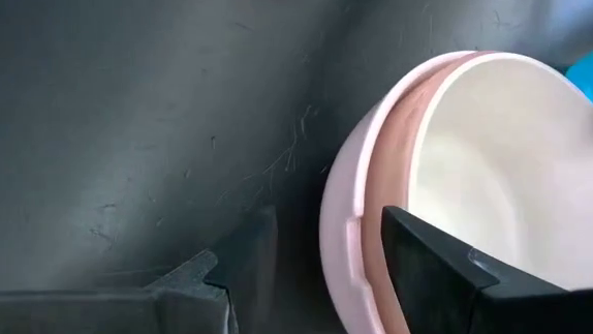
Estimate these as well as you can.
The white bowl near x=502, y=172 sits 20.6 cm from the camera.
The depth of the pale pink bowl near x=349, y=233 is 11.8 cm.
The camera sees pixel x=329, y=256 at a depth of 13.0 cm.
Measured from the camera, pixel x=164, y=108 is 17.2 cm away.
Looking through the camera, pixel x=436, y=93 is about 12.7 cm away.
